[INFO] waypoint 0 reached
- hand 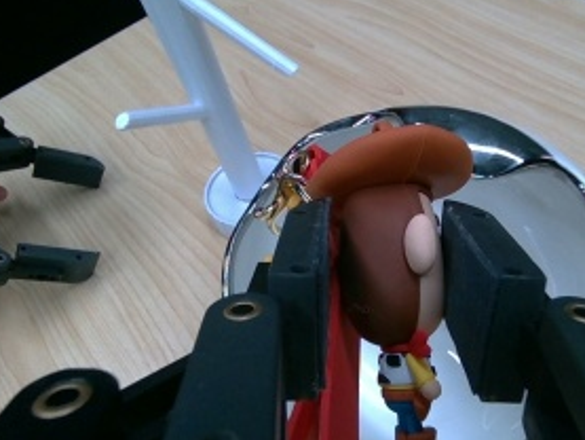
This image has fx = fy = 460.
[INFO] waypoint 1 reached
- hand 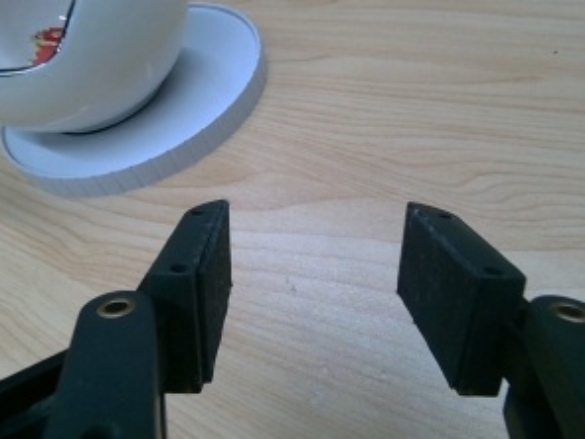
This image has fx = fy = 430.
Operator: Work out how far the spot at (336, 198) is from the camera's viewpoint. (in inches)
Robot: 7.7 inches
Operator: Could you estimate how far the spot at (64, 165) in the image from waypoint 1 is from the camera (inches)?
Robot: 8.8 inches
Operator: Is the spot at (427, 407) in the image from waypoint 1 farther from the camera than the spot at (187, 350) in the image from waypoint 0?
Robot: no
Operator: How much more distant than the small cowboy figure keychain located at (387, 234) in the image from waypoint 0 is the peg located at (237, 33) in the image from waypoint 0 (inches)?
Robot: 3.7 inches
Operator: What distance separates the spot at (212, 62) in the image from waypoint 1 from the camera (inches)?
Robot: 10.0 inches
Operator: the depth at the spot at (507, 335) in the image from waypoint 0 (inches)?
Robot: 2.8 inches
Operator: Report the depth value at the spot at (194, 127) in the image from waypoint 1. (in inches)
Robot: 8.7 inches
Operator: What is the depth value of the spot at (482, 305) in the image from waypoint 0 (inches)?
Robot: 2.9 inches
